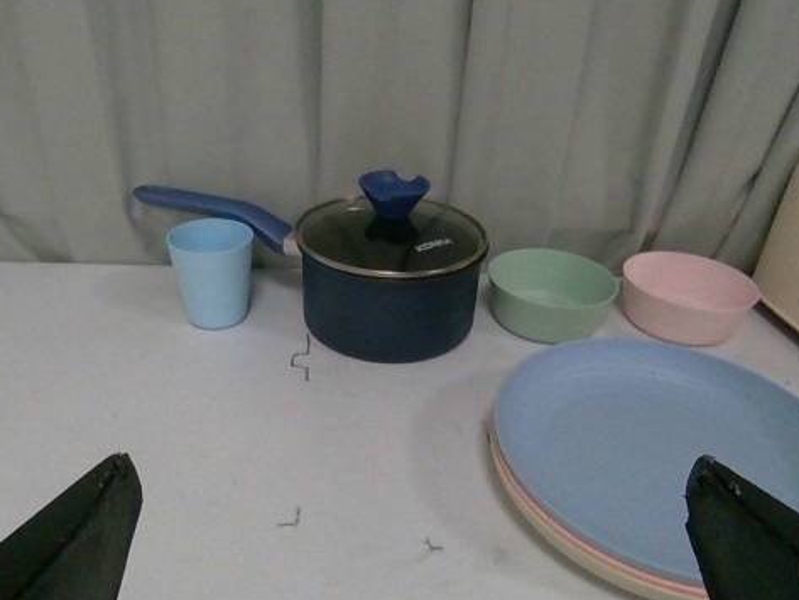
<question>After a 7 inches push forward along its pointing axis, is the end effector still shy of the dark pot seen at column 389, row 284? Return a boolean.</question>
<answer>True</answer>
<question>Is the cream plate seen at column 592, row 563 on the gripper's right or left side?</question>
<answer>Right.</answer>
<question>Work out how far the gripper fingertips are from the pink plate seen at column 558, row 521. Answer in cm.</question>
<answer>32.5 centimeters.</answer>
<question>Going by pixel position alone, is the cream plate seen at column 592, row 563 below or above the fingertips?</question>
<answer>Below.</answer>
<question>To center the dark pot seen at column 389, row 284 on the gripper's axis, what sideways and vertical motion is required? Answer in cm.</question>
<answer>3.3 centimeters to the right, 17.4 centimeters down.</answer>
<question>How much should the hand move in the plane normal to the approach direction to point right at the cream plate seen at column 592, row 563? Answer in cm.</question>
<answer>13.4 centimeters to the right, 23.8 centimeters down.</answer>
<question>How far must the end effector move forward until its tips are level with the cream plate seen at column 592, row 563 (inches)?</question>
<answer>7.1 inches.</answer>
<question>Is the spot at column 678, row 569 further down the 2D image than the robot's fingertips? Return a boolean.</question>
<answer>True.</answer>
